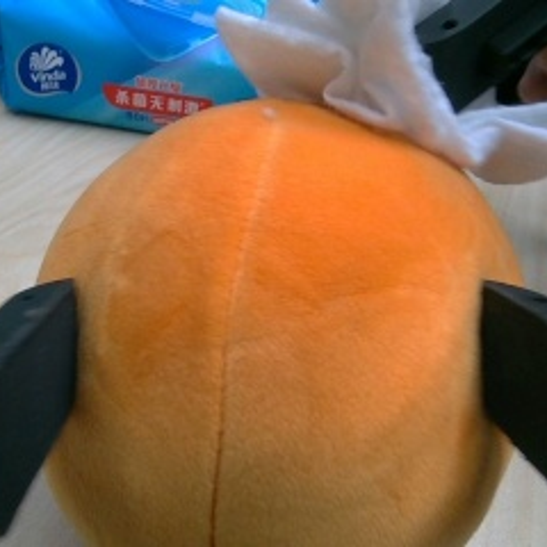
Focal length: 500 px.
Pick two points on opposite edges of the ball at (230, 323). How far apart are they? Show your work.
Actual size ≈ 6.7 cm
Opposite edges: (83, 323), (477, 323)
Size in pixels = 477 − 83 = 394 px
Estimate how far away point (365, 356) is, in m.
0.074
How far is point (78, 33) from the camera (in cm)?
26.0
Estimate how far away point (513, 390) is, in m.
0.079
